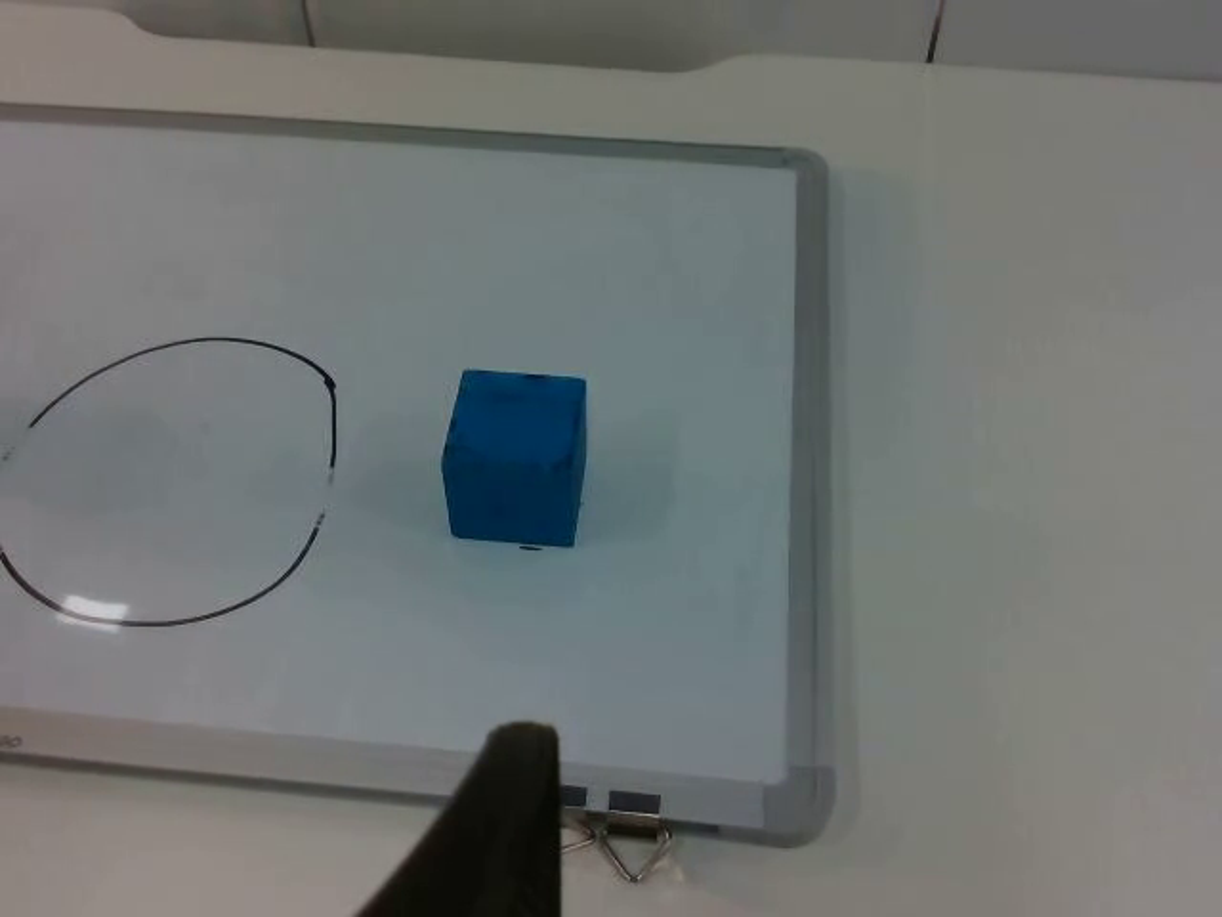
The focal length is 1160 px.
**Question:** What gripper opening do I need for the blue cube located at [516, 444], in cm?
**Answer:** 5.2 centimetres

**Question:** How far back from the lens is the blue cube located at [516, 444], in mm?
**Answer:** 431 millimetres

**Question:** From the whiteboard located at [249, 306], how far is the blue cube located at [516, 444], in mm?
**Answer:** 201 millimetres

